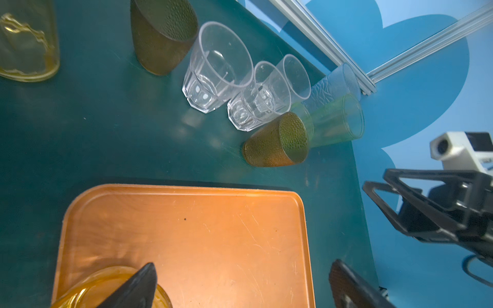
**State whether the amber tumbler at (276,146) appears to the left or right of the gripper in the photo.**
right

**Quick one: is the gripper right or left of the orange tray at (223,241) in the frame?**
right

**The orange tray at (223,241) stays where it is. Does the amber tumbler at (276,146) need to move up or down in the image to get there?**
down

